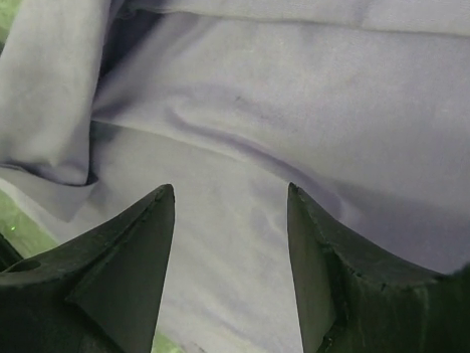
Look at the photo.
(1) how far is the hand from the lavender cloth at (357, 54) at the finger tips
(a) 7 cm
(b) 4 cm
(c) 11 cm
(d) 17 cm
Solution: a
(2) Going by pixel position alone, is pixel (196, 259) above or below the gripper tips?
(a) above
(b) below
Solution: b
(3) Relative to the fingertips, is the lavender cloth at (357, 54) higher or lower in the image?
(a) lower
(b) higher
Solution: b
